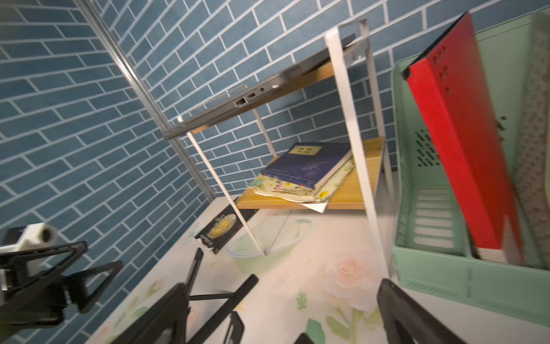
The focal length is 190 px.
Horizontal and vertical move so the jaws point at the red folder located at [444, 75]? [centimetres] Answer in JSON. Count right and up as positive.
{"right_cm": 16.1, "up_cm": 8.7}

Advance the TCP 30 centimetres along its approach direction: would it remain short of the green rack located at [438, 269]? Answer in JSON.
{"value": false}

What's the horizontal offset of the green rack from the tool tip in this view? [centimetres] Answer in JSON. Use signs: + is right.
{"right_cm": 21.7}

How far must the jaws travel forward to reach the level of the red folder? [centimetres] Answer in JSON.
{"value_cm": 15.0}

